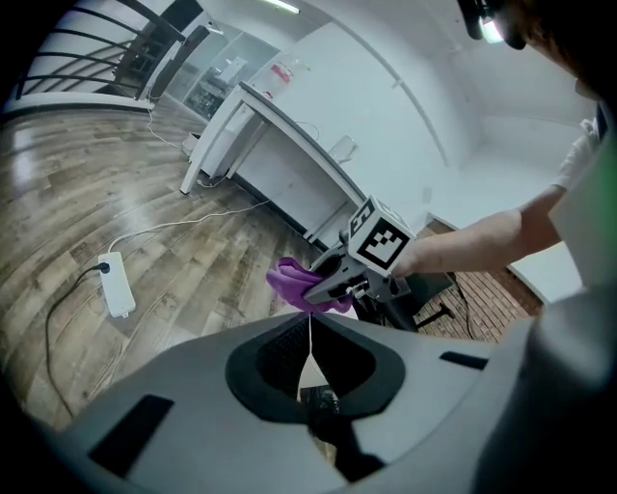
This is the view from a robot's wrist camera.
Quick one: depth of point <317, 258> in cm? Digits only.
167
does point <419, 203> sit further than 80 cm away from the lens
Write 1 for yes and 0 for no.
1
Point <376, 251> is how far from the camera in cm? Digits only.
17
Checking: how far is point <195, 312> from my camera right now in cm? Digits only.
43
